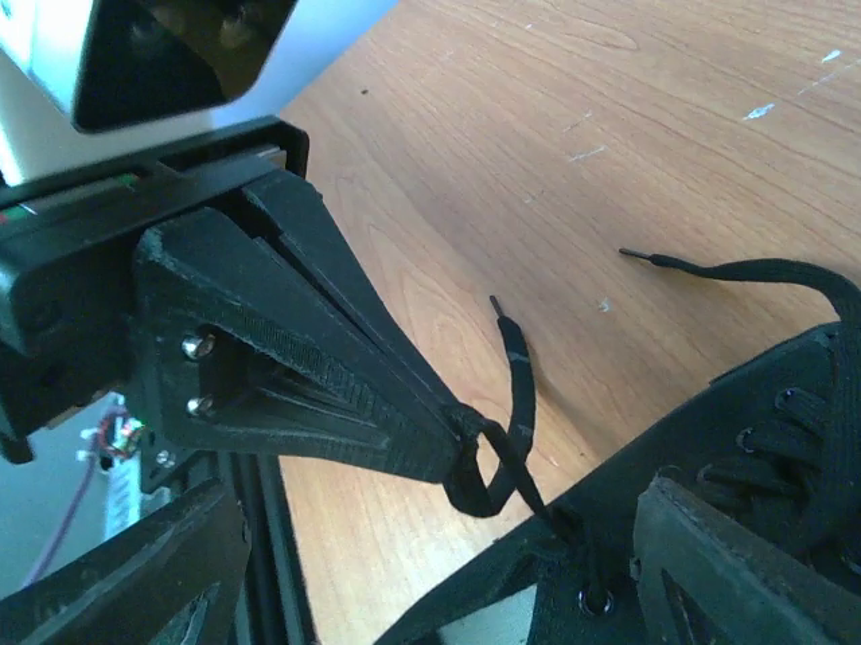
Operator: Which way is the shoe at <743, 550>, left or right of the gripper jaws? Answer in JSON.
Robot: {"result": "right"}
